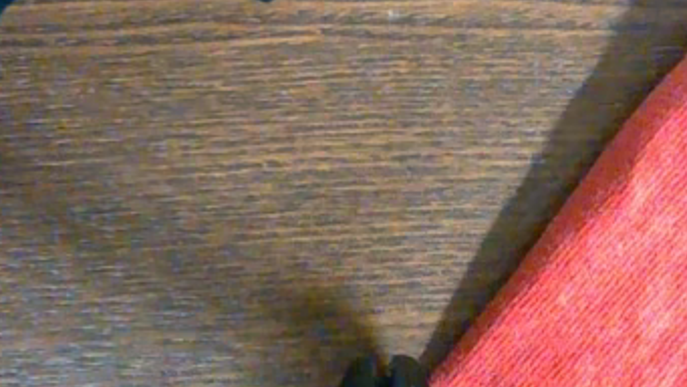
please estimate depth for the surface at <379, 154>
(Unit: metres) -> 0.105
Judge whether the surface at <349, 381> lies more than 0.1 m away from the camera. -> no
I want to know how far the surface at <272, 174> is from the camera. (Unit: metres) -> 0.105
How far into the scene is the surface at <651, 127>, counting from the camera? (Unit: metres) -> 0.098
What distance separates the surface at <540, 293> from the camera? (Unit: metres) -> 0.099
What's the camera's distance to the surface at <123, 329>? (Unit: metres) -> 0.105
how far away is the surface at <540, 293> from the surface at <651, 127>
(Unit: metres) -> 0.031
